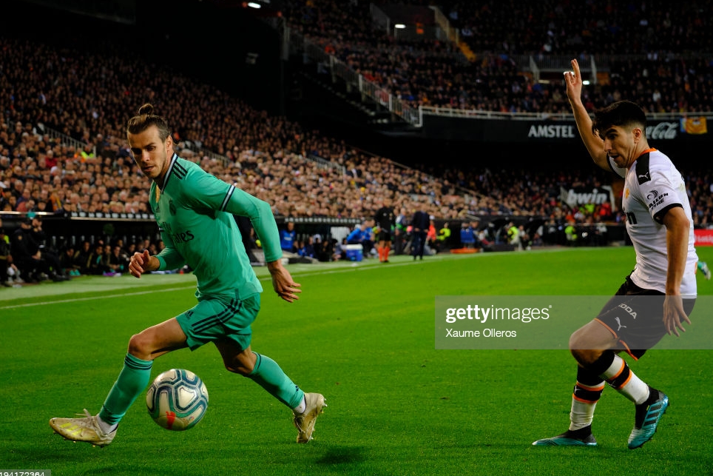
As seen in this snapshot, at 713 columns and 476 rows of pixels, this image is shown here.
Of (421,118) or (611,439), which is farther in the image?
(421,118)

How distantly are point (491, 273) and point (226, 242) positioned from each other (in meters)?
17.5

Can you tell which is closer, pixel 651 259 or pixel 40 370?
pixel 651 259

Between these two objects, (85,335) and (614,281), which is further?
(614,281)

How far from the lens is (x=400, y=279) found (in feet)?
65.9

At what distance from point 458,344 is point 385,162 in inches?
1503

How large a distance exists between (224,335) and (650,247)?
2.72m

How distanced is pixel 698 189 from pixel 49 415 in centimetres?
5087

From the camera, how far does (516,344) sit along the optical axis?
9.79 m

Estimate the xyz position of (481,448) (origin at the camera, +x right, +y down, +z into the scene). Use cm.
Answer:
(82, 139, 528)

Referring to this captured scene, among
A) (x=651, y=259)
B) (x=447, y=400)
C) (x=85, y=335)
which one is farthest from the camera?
(x=85, y=335)

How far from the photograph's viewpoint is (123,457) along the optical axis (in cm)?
511

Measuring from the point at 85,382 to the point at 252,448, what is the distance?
299 cm

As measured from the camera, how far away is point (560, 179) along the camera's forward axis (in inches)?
2108

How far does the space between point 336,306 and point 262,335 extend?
11.4 feet

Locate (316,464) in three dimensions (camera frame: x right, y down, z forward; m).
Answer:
(-0.24, 1.40, 4.94)

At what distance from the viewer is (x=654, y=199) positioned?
182 inches

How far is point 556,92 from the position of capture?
177ft

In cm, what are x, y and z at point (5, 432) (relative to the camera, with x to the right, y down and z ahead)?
(-250, 138, 571)

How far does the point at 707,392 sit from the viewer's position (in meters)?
7.01

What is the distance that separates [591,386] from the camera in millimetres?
5277

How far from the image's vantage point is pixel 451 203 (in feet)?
144

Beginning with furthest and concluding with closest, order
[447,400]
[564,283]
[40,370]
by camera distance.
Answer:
1. [564,283]
2. [40,370]
3. [447,400]
